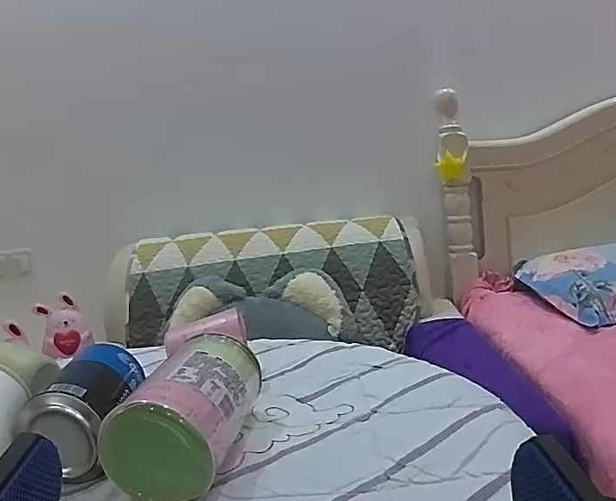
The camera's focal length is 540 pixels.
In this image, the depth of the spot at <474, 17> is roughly 128.1 centimetres.
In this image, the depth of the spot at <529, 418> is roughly 63.7 centimetres.
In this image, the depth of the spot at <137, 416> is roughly 25.6 centimetres.
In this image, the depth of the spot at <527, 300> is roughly 116.2 centimetres.
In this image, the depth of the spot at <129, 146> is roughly 136.4 centimetres.
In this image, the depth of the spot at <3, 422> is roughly 28.8 centimetres.
